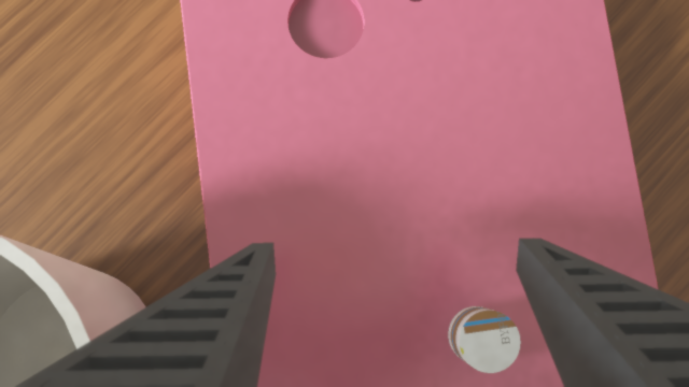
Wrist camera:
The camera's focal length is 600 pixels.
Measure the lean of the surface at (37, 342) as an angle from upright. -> 90°
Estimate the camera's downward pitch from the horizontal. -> 83°
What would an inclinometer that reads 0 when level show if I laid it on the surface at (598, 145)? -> 0°
